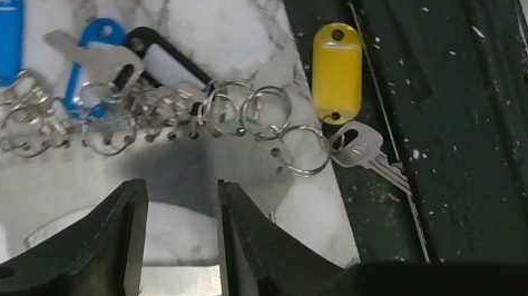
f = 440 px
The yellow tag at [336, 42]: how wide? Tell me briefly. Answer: About 2.1 cm across.
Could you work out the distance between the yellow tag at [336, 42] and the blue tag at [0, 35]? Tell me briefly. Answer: Just about 15.5 cm.
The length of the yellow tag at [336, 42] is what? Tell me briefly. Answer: I'd put the yellow tag at [336, 42] at 4.5 cm.
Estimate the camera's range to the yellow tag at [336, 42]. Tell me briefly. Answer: 19.6 cm.
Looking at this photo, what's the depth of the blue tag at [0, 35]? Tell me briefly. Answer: Looks like 20.4 cm.
